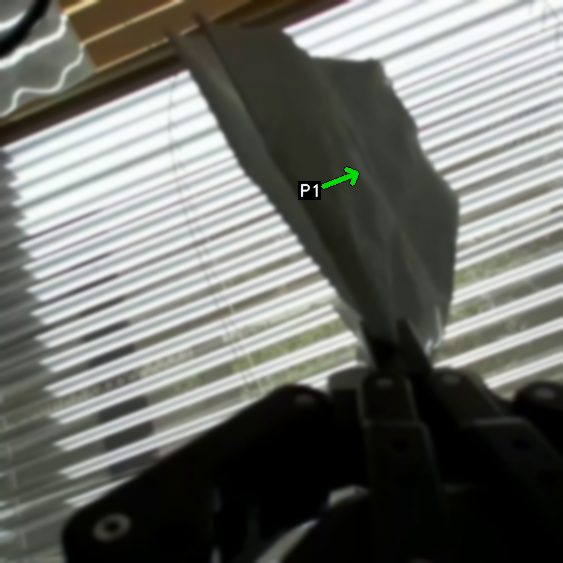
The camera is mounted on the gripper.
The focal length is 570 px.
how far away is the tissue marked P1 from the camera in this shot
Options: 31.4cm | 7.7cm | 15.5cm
15.5cm
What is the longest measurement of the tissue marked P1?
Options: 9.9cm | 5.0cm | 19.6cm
9.9cm
